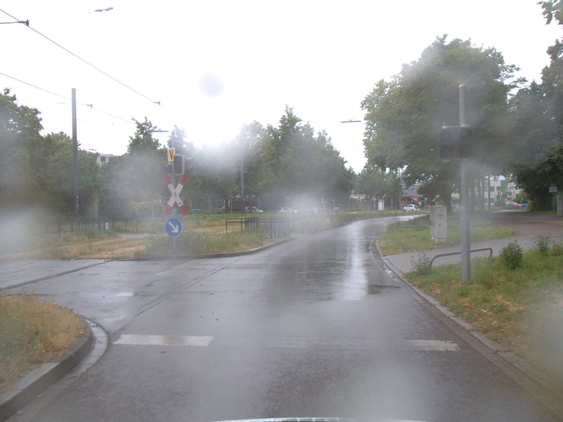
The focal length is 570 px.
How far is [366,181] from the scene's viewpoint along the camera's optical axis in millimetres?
75369

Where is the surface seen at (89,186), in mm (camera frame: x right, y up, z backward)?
(-17265, 2145, -51660)

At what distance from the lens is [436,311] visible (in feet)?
27.9

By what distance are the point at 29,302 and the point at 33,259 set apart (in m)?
10.3

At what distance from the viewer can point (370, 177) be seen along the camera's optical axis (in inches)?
2951

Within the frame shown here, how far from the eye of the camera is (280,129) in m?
37.3

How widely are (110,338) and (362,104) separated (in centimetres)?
5626

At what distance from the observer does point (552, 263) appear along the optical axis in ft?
36.3

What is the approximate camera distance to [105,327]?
7260 millimetres

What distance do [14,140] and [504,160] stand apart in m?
34.9

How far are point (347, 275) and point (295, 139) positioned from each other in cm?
2444

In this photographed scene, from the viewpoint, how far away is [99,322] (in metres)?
7.47

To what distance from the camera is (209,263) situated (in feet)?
59.7

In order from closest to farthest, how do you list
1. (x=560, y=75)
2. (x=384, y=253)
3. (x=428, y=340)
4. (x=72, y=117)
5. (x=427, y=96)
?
(x=428, y=340) → (x=384, y=253) → (x=560, y=75) → (x=427, y=96) → (x=72, y=117)

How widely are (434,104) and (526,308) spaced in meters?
32.2

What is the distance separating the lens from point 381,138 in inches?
2271

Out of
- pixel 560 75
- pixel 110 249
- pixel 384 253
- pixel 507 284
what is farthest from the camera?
pixel 560 75

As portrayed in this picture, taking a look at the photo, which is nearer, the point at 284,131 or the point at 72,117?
the point at 284,131

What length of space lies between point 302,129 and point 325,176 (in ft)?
25.6

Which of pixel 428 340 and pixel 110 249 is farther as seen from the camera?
pixel 110 249

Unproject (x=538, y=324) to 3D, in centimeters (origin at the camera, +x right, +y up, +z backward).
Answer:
(311, -131, -680)

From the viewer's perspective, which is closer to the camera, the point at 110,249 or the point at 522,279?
the point at 522,279

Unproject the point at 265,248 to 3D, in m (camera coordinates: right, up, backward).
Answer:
(-0.59, -1.35, -21.50)
